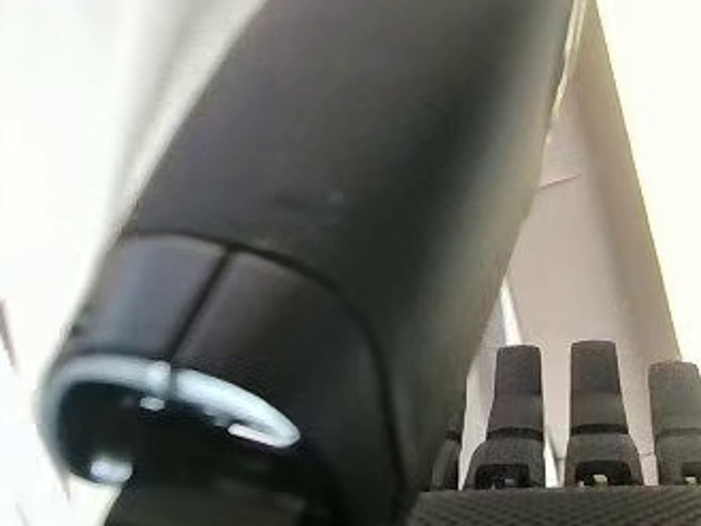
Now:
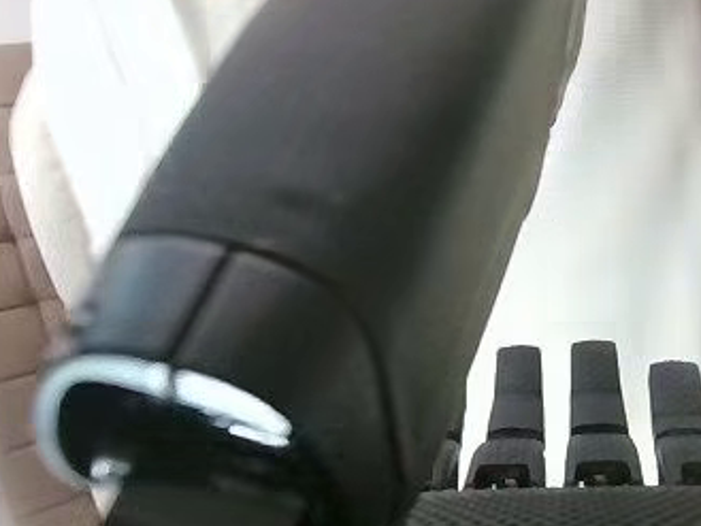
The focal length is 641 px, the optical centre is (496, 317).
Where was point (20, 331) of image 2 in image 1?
out of view
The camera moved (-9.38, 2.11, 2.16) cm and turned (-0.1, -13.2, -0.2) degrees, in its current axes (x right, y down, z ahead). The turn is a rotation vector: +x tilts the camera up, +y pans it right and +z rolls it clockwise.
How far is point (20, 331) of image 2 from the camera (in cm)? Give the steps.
Same point in image 1: out of view, so can't triangulate
Depth ≈ 207.5 cm
